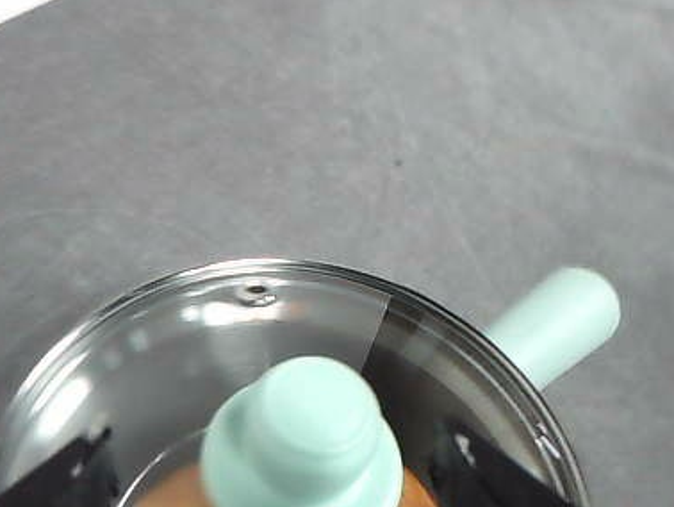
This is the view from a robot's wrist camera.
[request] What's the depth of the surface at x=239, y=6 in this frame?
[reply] 24.5 in
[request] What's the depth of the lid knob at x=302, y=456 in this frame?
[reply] 7.1 in
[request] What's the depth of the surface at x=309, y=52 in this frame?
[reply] 23.5 in
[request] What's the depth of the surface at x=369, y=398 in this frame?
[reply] 7.5 in
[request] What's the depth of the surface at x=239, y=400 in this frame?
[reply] 8.0 in
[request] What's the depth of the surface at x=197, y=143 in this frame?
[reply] 20.2 in
